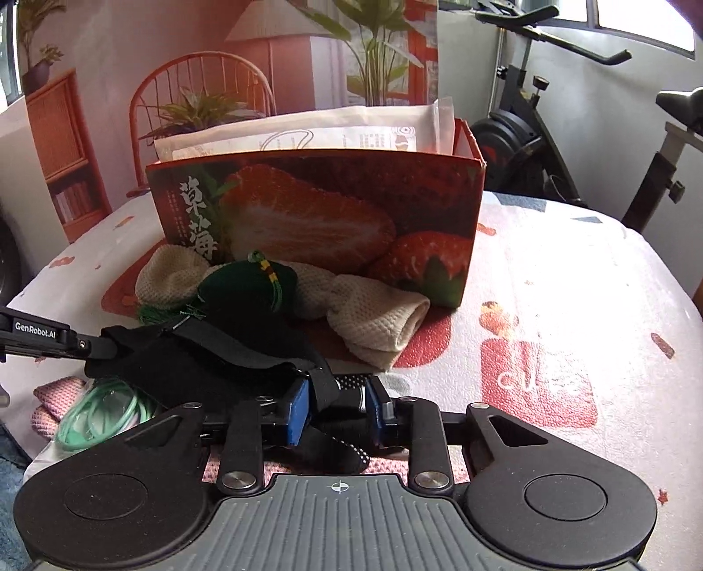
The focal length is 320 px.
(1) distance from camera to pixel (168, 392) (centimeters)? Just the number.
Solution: 16.2
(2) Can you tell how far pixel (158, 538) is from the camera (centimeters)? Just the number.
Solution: 3.8
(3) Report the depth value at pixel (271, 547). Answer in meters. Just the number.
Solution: 0.041
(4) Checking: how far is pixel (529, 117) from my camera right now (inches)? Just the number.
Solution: 30.7
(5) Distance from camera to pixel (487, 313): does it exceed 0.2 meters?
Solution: Yes
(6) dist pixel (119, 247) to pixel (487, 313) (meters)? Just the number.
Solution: 0.504
